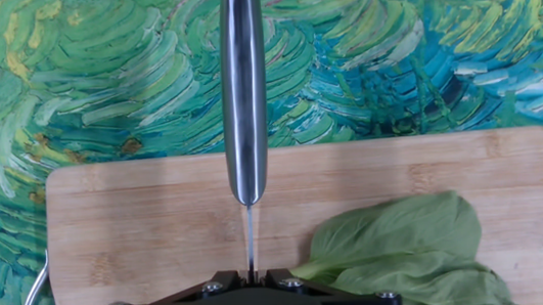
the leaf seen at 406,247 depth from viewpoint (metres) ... 0.272
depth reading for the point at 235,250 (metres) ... 0.283
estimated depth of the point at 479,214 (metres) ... 0.291
